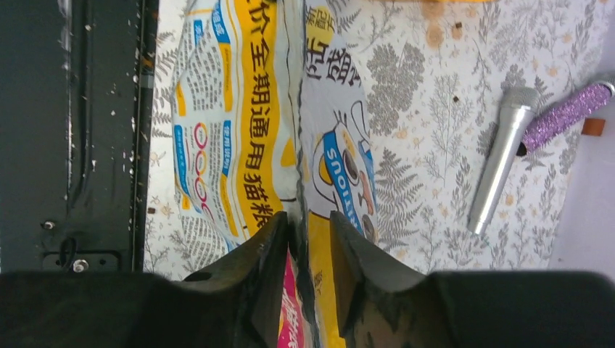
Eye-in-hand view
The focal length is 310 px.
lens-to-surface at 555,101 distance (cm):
53.1
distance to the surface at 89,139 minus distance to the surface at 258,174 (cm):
16.1
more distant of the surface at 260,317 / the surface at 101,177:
surface at 101,177
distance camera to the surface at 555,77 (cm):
52.1
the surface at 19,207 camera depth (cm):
31.6
